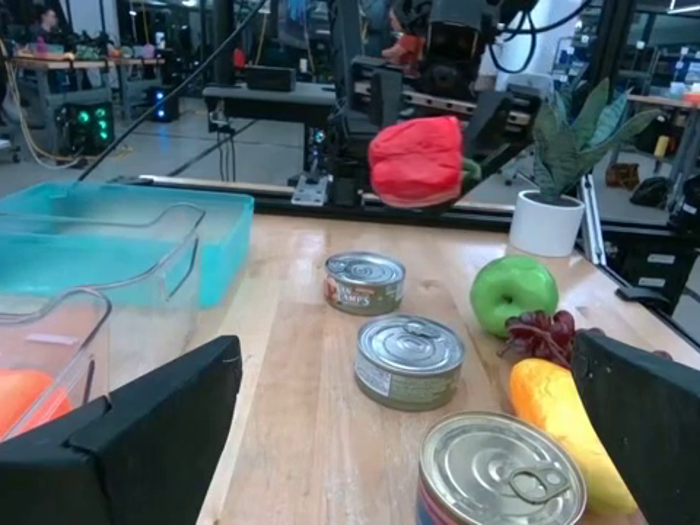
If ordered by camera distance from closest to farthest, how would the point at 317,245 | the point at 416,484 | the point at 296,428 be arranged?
the point at 416,484 < the point at 296,428 < the point at 317,245

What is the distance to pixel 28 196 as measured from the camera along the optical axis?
1.765ft

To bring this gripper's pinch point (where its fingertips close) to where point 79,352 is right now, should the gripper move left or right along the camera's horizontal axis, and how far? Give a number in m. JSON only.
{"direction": "left", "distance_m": 0.131}

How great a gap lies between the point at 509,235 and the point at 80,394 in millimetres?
654

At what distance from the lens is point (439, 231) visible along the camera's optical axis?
2.482 feet

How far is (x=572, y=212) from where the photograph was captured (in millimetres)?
669

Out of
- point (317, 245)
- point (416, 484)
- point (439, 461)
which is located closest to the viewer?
point (439, 461)

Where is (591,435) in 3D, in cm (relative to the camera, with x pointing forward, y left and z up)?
(28.1, -14.8, -10.6)

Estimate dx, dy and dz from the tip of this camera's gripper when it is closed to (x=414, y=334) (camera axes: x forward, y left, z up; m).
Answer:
(0.282, -0.041, -0.040)

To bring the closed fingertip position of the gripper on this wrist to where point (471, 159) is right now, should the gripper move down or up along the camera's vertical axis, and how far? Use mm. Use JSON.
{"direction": "up", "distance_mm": 110}

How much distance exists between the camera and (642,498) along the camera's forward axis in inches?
3.23

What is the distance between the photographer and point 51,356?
0.889 feet

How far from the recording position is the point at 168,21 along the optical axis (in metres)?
4.59

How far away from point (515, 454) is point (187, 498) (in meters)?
0.23

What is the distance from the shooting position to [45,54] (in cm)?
394.4

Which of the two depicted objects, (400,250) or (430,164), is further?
(400,250)

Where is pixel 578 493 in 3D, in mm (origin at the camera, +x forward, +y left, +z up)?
(241, -120, -121)

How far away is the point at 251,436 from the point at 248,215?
1.011 feet

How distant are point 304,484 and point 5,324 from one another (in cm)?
19.6

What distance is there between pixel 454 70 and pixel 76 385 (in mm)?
396

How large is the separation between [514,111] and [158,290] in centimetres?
33.9

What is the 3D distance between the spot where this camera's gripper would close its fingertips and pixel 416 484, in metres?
0.22

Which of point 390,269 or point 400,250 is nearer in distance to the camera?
point 390,269

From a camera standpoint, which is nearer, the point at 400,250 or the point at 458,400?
the point at 458,400

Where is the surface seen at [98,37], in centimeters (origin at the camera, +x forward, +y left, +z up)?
(425.6, 224.0, 200.9)

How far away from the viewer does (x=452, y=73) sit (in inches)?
17.39

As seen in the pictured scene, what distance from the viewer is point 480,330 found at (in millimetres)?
476
